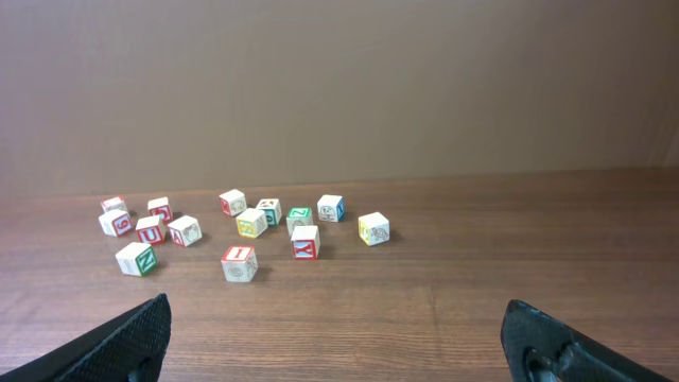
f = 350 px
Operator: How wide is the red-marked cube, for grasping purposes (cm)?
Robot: 4 cm
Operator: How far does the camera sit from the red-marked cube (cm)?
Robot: 39 cm
